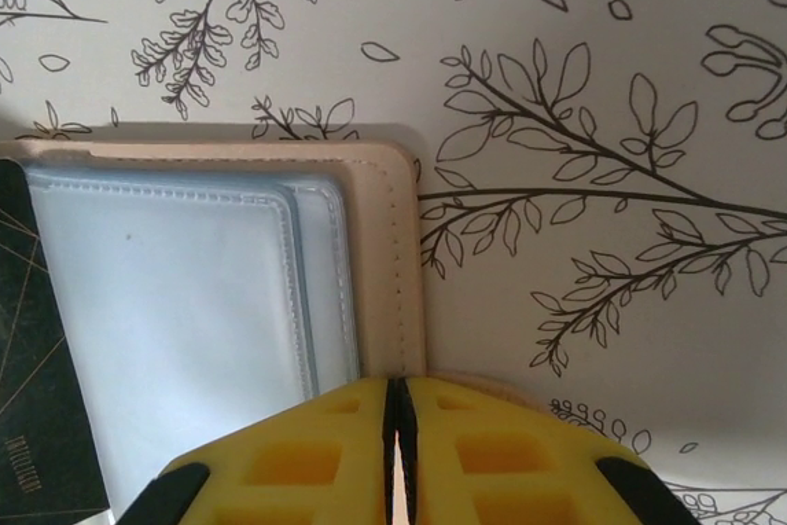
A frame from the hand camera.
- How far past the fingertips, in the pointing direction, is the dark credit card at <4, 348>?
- 0.6 inches
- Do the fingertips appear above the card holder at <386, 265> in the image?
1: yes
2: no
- 2
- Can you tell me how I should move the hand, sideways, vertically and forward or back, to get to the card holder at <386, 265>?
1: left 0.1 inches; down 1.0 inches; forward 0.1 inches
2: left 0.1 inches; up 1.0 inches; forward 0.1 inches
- 2
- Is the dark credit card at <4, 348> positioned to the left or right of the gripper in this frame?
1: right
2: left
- 2
